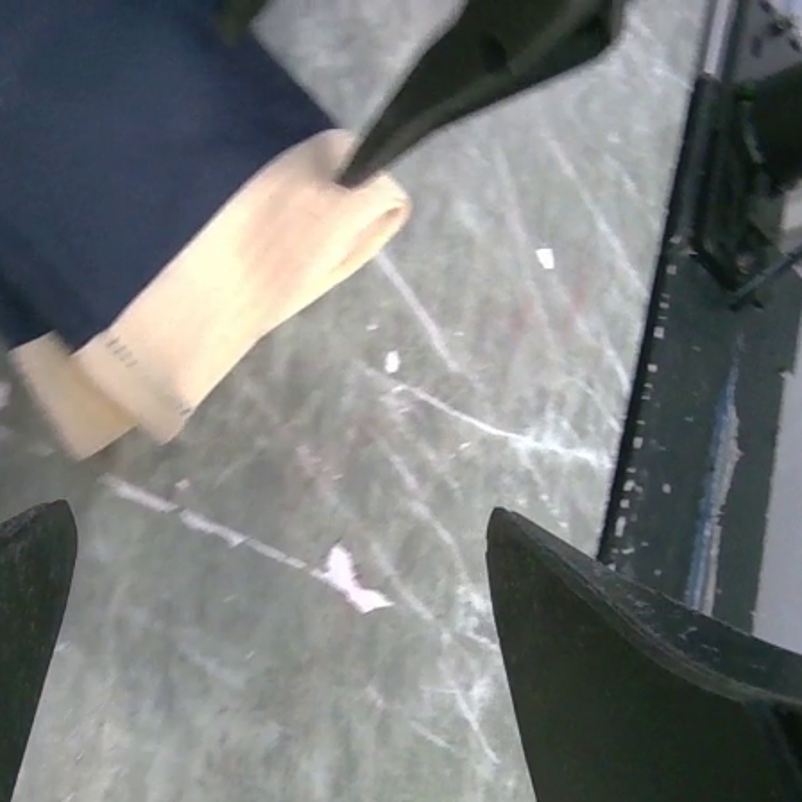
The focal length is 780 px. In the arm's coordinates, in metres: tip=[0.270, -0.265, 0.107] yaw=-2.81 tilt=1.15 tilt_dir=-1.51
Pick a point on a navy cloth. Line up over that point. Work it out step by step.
Navy cloth: at (51, 126)
Where the gripper would land: (121, 542)
Gap right in the picture ≈ -0.032 m
Gap up in the picture ≈ 0.119 m
Picture right, in the arm's axes = (cos(yaw), sin(yaw)) = (cos(-2.81), sin(-2.81)) = (-0.946, -0.326)
Picture up, in the arm's axes = (-sin(yaw), cos(yaw)) = (0.326, -0.946)
Move = gap right * picture right + gap up * picture up = -0.032 * (-0.946, -0.326) + 0.119 * (0.326, -0.946) = (0.069, -0.102) m
Target = tip + move = (0.270, -0.265) + (0.069, -0.102) = (0.339, -0.367) m
Distance to move = sqrt(0.069^2 + (-0.102)^2) = 0.123 m
Already lined up (within 0.02 m)? 0.123 >= 0.02, so no
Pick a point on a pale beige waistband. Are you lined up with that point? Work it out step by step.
Pale beige waistband: at (298, 228)
Where the gripper would land: (121, 542)
Gap right in the picture ≈ 0.040 m
Gap up in the picture ≈ 0.096 m
Picture right, in the arm's axes = (cos(yaw), sin(yaw)) = (cos(-2.81), sin(-2.81)) = (-0.946, -0.326)
Picture up, in the arm's axes = (-sin(yaw), cos(yaw)) = (0.326, -0.946)
Move = gap right * picture right + gap up * picture up = 0.040 * (-0.946, -0.326) + 0.096 * (0.326, -0.946) = (-0.007, -0.104) m
Target = tip + move = (0.270, -0.265) + (-0.007, -0.104) = (0.263, -0.369) m
Distance to move = sqrt((-0.007)^2 + (-0.104)^2) = 0.104 m
Lined up (within 0.02 m)? 0.104 >= 0.02, so no
